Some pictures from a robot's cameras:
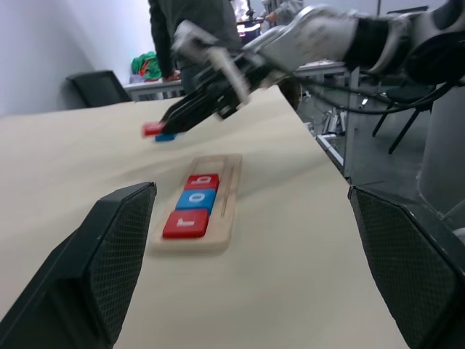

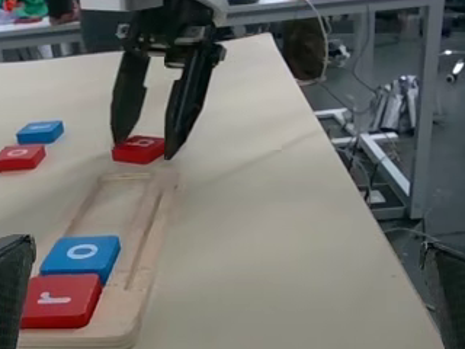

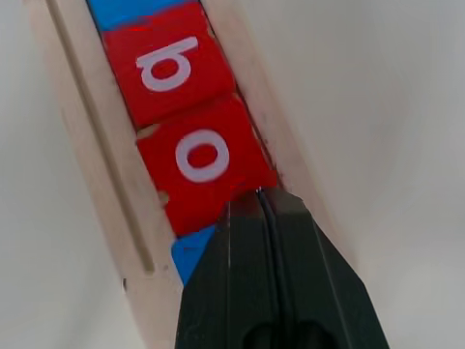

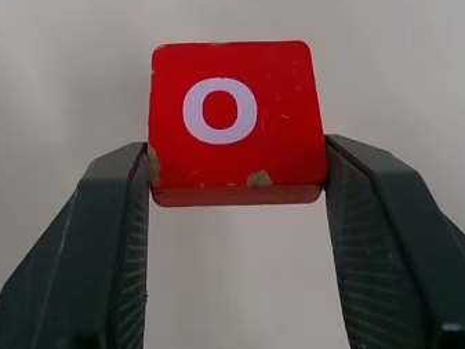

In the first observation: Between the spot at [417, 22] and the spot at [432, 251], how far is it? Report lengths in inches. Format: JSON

{"result_in": 12.9}

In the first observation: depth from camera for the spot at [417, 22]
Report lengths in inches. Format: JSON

{"result_in": 11.5}

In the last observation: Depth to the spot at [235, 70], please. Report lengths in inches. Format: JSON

{"result_in": 4.1}

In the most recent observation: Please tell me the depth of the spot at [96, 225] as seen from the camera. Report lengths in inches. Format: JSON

{"result_in": 2.8}

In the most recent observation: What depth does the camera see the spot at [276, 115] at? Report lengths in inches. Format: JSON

{"result_in": 4.0}

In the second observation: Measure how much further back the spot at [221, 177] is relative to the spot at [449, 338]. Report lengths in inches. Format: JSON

{"result_in": 9.4}

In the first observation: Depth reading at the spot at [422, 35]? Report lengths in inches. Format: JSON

{"result_in": 11.2}

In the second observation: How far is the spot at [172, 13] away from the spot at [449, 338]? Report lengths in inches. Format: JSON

{"result_in": 11.6}

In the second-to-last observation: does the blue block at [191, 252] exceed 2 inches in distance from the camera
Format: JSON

{"result": true}

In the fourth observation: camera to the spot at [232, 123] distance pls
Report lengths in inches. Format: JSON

{"result_in": 4.0}

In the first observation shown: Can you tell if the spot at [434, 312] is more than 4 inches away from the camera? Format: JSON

{"result": false}

